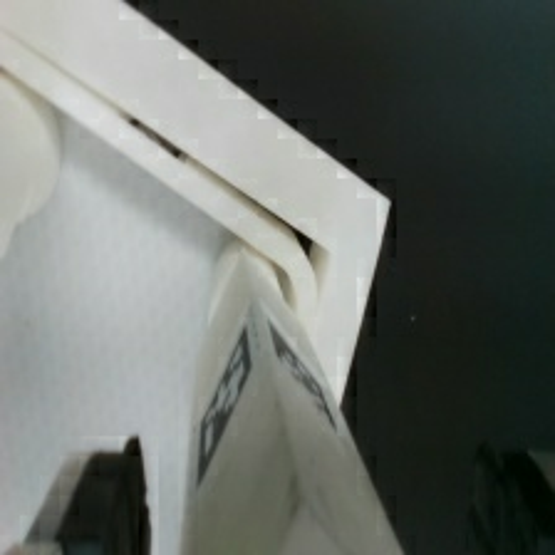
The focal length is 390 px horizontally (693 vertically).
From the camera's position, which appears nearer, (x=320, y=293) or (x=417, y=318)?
(x=320, y=293)

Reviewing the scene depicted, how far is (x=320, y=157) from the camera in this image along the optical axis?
6.32 inches

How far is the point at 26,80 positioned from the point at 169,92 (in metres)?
0.051

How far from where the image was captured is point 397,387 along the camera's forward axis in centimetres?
21.1

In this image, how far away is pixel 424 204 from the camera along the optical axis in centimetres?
20.0

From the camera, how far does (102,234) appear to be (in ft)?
0.584

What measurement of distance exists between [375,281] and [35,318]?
0.531 ft

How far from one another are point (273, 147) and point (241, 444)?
92mm

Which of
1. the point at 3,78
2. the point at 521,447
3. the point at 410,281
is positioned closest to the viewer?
the point at 3,78

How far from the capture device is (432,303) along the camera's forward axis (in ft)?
0.682

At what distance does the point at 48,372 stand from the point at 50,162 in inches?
2.27

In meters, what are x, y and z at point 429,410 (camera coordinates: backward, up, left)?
(-0.216, -0.042, -0.082)

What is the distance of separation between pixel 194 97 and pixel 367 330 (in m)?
0.110

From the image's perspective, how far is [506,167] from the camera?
8.01 inches

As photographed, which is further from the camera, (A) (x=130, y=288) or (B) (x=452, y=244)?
(B) (x=452, y=244)

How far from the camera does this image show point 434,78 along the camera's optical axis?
0.192m

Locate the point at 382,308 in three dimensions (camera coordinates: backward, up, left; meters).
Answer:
(-0.204, -0.010, -0.053)

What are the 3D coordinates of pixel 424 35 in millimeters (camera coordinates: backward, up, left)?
(-189, 64, -69)

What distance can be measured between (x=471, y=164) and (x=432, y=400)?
0.073 m

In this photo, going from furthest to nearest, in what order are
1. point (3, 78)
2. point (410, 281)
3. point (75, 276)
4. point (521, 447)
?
point (521, 447) > point (410, 281) > point (75, 276) > point (3, 78)

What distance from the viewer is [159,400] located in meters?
0.193

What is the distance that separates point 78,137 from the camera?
0.171 meters

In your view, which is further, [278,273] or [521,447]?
[521,447]
